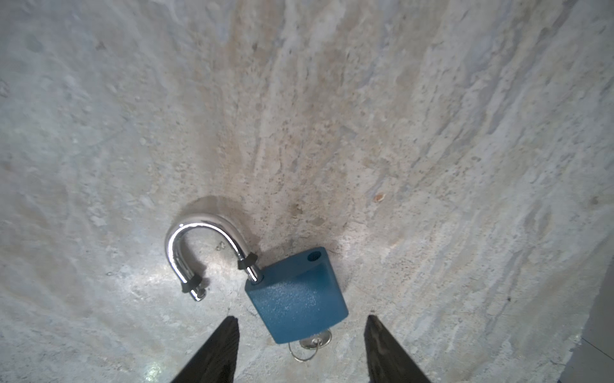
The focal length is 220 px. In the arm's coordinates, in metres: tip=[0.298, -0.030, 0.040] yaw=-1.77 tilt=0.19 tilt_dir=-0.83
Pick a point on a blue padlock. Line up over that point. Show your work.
Blue padlock: at (296, 295)
Going straight down, the gripper lands at: (290, 303)
Gap right in the picture ≈ 0.003 m
Gap up in the picture ≈ 0.005 m
Picture right, in the arm's axes = (cos(yaw), sin(yaw)) = (cos(-1.77), sin(-1.77)) = (-0.198, -0.980)
Picture up, in the arm's axes = (-sin(yaw), cos(yaw)) = (0.980, -0.198)
Move = gap right × picture right + gap up × picture up = 0.003 × (-0.198, -0.980) + 0.005 × (0.980, -0.198) = (0.004, -0.004) m
Goal = tip + move = (0.298, -0.030) + (0.004, -0.004) = (0.302, -0.034) m
Length of the move = √(0.004² + (-0.004)²) = 0.006 m
Lined up before moving (within 0.02 m)? 0.006 < 0.02, so yes
